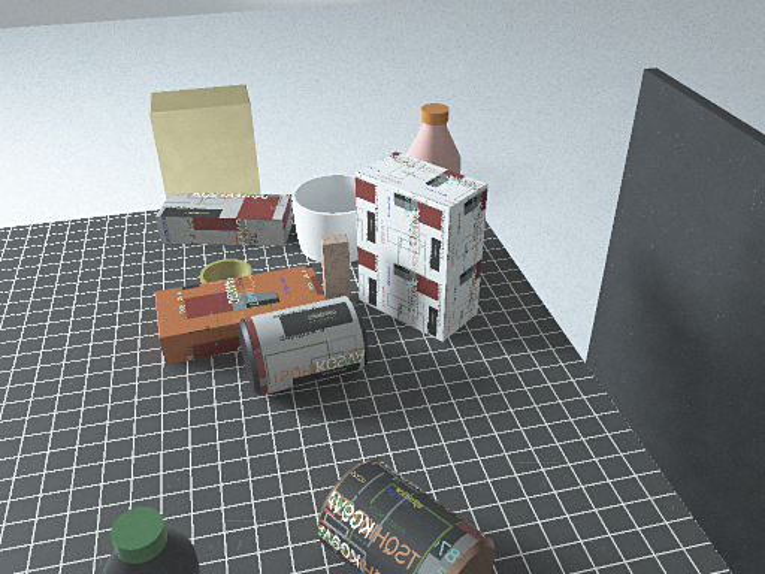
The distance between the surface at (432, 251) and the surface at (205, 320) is 23.8 cm.
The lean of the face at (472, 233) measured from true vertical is 0°.
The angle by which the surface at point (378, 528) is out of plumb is 56°.
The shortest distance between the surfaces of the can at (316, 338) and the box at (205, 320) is 1.6 cm.
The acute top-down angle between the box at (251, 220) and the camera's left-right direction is 4°.
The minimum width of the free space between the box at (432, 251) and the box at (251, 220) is 14.6 cm.
